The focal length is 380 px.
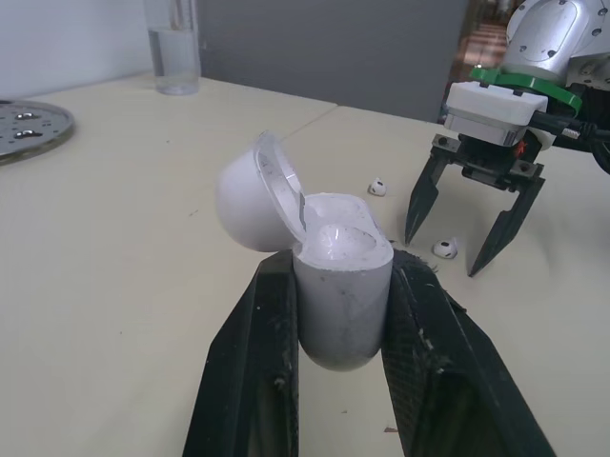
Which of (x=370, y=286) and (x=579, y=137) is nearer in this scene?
(x=370, y=286)

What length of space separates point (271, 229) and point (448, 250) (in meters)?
0.231

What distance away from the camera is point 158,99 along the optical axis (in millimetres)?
590

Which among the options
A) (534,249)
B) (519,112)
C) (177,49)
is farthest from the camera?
(177,49)

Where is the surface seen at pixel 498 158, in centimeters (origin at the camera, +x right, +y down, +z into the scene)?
(12.5, -4.6, 24.3)

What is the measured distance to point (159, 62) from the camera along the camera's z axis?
0.584 meters

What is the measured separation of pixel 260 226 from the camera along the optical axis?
78mm

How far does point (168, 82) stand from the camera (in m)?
0.595

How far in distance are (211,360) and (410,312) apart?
1.40 inches

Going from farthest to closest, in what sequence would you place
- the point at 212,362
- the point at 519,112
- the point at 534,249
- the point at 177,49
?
the point at 177,49 → the point at 534,249 → the point at 519,112 → the point at 212,362

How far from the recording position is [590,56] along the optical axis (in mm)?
227

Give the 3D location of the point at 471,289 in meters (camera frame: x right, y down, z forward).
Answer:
(0.112, 0.041, 0.255)

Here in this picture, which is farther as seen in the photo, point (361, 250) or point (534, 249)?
point (534, 249)

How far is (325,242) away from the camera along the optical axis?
0.077 metres

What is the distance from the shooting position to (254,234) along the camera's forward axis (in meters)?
0.080

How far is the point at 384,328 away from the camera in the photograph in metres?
0.080

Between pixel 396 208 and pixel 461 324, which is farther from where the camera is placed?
pixel 396 208

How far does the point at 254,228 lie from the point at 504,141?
194mm

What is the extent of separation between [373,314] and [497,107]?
7.27 inches

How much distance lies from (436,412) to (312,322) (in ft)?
0.091

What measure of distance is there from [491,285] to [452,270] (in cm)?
2.7

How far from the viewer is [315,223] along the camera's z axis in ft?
0.267

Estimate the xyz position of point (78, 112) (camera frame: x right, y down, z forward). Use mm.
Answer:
(-315, -161, 512)
